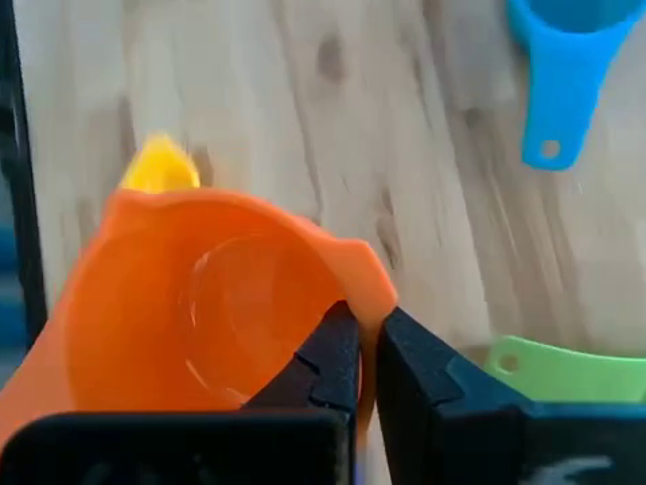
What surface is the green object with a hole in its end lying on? The green object is lying on a light wood-patterned surface.
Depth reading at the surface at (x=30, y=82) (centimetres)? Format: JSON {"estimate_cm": 35.6}
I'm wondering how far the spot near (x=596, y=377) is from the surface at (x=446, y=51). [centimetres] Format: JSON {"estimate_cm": 21.1}
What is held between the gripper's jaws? The rim of an orange cup
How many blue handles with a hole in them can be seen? One
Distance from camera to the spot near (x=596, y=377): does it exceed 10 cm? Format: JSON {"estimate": true}
